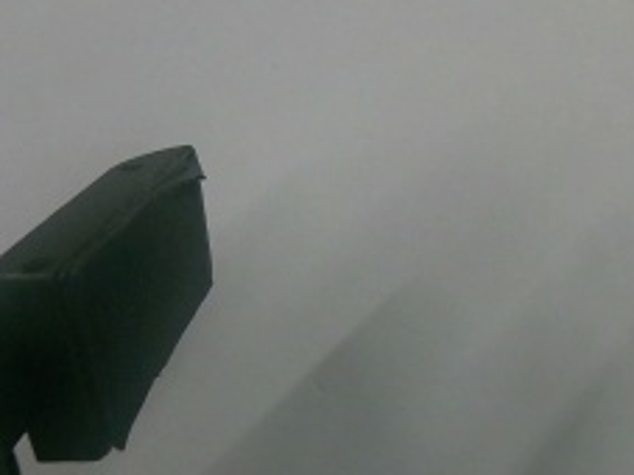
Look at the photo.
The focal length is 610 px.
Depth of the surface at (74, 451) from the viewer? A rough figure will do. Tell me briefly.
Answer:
Looks like 8 cm.
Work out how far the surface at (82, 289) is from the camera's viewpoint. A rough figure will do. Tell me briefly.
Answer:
The surface at (82, 289) sits about 7 cm away.
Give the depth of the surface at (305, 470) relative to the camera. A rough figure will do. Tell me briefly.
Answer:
The camera is 11 cm from the surface at (305, 470).
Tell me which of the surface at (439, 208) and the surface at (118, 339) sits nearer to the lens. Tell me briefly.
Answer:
the surface at (118, 339)
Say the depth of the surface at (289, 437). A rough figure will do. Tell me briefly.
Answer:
Close to 11 cm.
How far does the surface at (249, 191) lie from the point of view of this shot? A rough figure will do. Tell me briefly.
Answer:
It's about 15 cm away.
